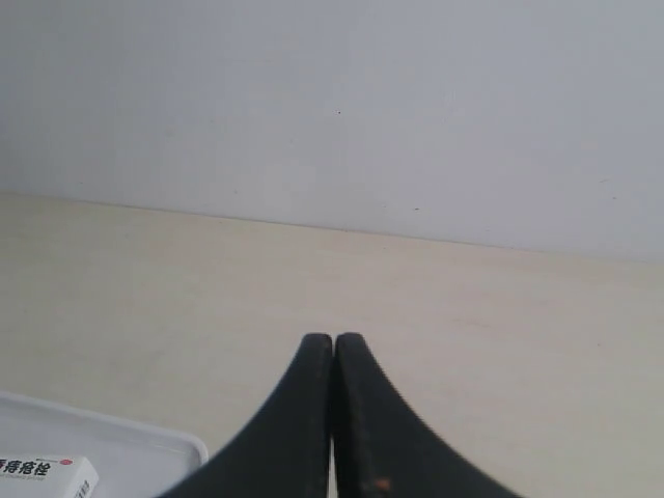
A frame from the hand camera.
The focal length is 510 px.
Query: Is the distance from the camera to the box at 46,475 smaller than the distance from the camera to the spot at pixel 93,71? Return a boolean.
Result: true
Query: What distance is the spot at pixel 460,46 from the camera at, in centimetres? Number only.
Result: 55.7
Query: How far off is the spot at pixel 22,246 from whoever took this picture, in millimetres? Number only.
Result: 783
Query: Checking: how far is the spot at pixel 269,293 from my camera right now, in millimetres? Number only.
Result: 638
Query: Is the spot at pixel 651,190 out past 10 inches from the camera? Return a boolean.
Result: true
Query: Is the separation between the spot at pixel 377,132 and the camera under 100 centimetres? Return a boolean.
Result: true
